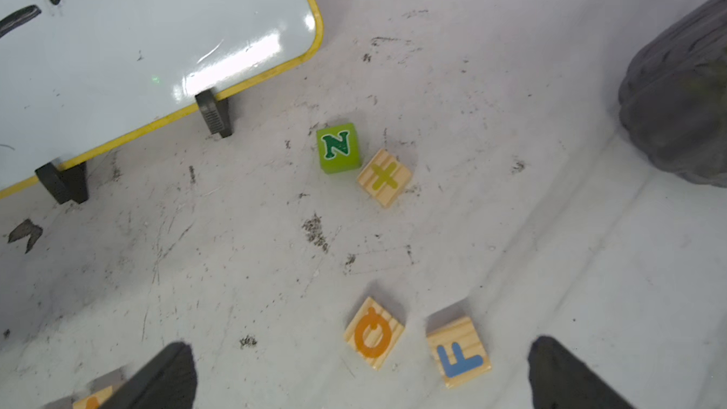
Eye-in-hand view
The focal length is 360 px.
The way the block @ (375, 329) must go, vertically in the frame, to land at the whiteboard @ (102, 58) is up.
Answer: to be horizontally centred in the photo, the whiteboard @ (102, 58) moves right.
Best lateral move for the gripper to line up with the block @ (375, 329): right.
